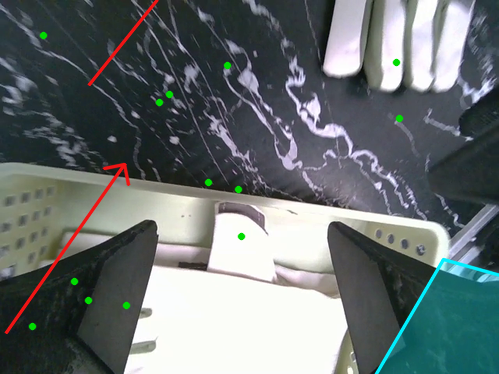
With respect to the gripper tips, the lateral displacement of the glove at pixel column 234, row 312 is 0.3 in left.
